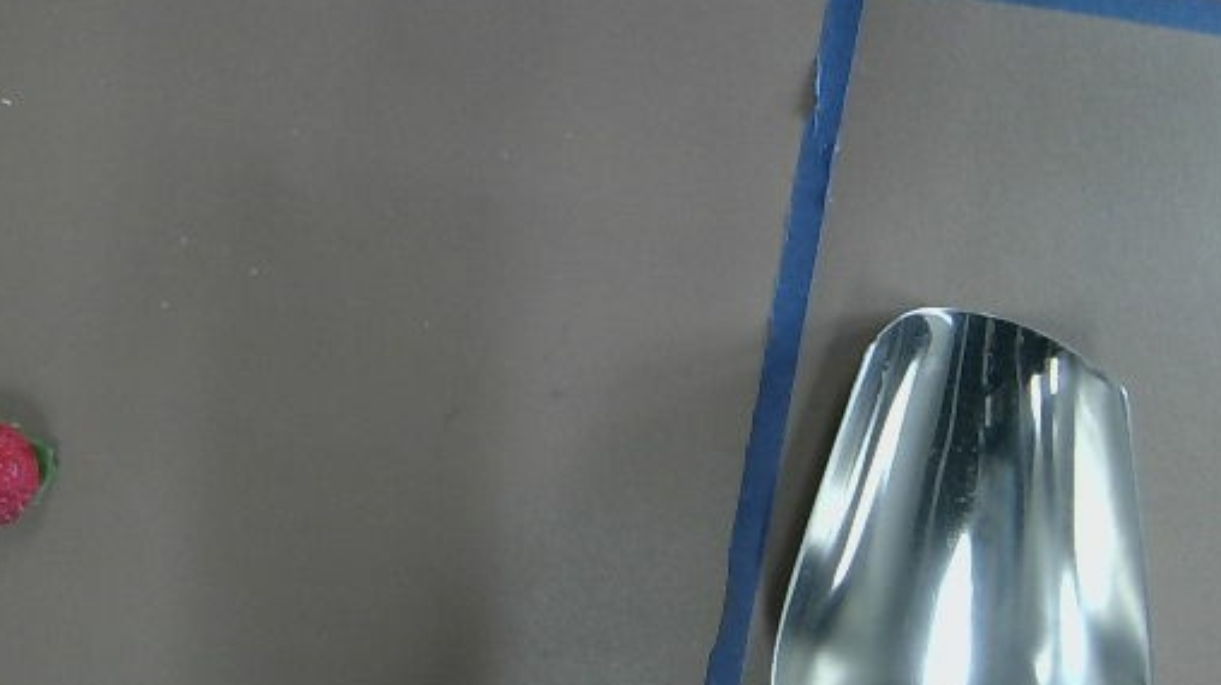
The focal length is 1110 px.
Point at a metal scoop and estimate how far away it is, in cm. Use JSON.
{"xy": [962, 671], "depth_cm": 30.3}
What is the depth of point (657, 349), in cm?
32.3
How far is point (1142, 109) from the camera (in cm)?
31.2
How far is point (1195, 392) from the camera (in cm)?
31.4
